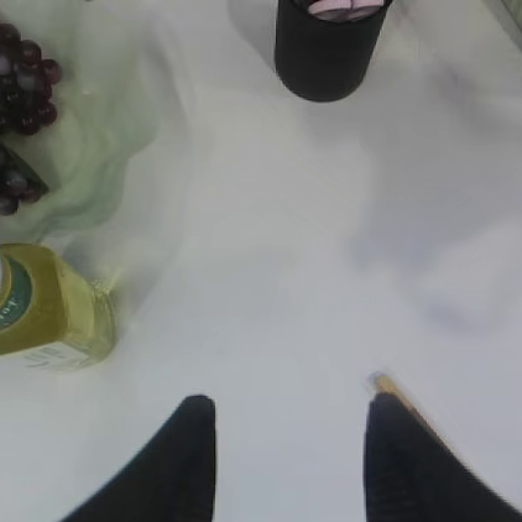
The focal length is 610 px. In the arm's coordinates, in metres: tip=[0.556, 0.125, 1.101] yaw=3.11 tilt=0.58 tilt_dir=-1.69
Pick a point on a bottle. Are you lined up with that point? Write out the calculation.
Bottle: pixel (11, 297)
Going straight down, the gripper lands at: (259, 414)
Gap right in the picture ~ -0.123 m
Gap up in the picture ~ 0.056 m
Picture right, in the arm's axes = (cos(yaw), sin(yaw)) = (cos(3.11), sin(3.11)) = (-1.000, 0.032)
Picture up, in the arm's axes = (-sin(yaw), cos(yaw)) = (-0.032, -1.000)
Move = gap right * picture right + gap up * picture up = -0.123 * (-1.000, 0.032) + 0.056 * (-0.032, -1.000) = (0.121, -0.060) m
Goal = tip + move = (0.556, 0.125) + (0.121, -0.060) = (0.677, 0.065) m
Distance to move = sqrt(0.121**2 + (-0.060)**2) = 0.135 m
Lined up (within 0.02 m)? 0.135 >= 0.02, so no
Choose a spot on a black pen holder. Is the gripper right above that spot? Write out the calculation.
Black pen holder: pixel (322, 56)
Going straight down, the gripper lands at: (259, 414)
Gap right in the picture ~ 0.040 m
Gap up in the picture ~ 0.253 m
Picture right, in the arm's axes = (cos(yaw), sin(yaw)) = (cos(3.11), sin(3.11)) = (-1.000, 0.032)
Picture up, in the arm's axes = (-sin(yaw), cos(yaw)) = (-0.032, -1.000)
Move = gap right * picture right + gap up * picture up = 0.040 * (-1.000, 0.032) + 0.253 * (-0.032, -1.000) = (-0.048, -0.252) m
Goal = tip + move = (0.556, 0.125) + (-0.048, -0.252) = (0.508, -0.127) m
Distance to move = sqrt((-0.048)**2 + (-0.252)**2) = 0.257 m
Lined up (within 0.02 m)? 0.257 >= 0.02, so no
